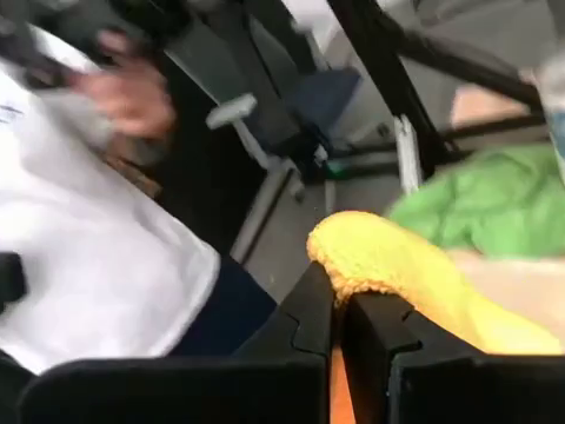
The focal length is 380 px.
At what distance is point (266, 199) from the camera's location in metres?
2.641

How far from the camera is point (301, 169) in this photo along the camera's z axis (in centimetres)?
77.7

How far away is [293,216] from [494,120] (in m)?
1.817

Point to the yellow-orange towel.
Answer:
(413, 283)

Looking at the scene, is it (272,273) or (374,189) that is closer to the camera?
(374,189)

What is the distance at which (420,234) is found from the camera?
1.644 feet

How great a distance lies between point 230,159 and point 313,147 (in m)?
1.534

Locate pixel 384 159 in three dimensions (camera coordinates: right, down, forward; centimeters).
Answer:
(18.6, -9.5, 68.8)

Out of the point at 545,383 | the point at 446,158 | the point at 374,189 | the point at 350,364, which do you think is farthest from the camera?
the point at 374,189

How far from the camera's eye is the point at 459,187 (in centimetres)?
50.8

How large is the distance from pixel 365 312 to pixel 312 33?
204.8 cm

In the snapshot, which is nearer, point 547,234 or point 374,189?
point 547,234

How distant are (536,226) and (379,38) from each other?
29.1 cm

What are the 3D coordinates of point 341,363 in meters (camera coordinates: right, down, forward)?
(0.014, 0.036, 0.091)

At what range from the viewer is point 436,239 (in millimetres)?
496

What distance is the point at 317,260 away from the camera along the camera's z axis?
0.101m

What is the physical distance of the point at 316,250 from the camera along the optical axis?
3.94 inches

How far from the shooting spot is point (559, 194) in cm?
41.6
